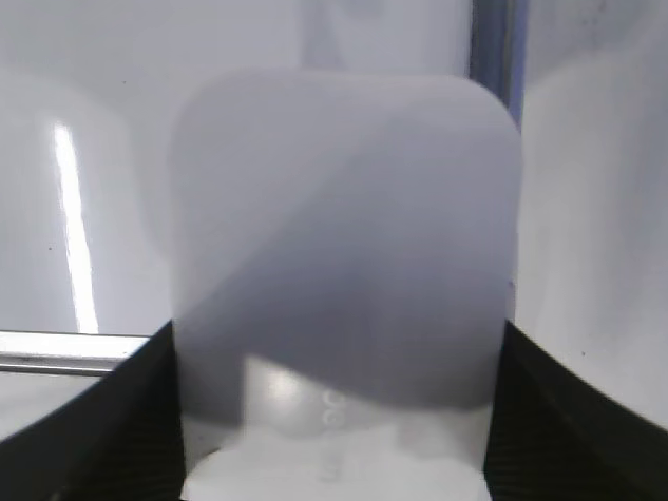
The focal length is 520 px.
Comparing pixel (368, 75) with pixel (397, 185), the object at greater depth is pixel (368, 75).
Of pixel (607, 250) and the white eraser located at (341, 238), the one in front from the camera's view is the white eraser located at (341, 238).
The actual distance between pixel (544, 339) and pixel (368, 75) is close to 13 cm.
